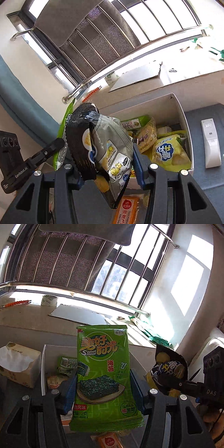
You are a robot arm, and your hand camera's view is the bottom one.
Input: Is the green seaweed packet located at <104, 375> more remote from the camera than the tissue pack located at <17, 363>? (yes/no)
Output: no
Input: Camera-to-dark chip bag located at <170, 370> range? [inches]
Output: 5.9
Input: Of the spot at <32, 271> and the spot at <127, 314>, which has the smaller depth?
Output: spot at <32, 271>
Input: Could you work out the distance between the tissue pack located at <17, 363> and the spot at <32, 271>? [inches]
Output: 25.4
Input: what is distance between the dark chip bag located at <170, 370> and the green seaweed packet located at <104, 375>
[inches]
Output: 4.6
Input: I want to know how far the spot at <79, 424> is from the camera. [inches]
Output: 2.7
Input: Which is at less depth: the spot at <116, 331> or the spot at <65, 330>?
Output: spot at <116, 331>
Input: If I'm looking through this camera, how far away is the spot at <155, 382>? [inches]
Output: 6.1
